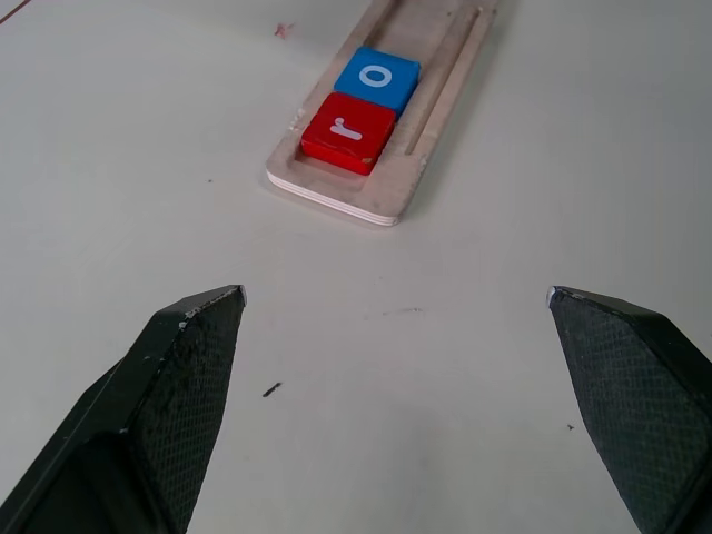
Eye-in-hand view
1. How far are the surface at (436, 359) and the surface at (439, 434) from each other in inches?
1.0 inches
2. Please give distance of the surface at (354, 315) from the surface at (631, 481). I need it in inches.
4.1 inches
3. Please report the distance between the lens and the surface at (346, 308). I need it in inches.
6.5 inches
4. between the surface at (631, 481) and the surface at (436, 359) which is further from camera
the surface at (436, 359)
5. What's the z-distance of the surface at (354, 315) from the camera in inches?
6.4 inches
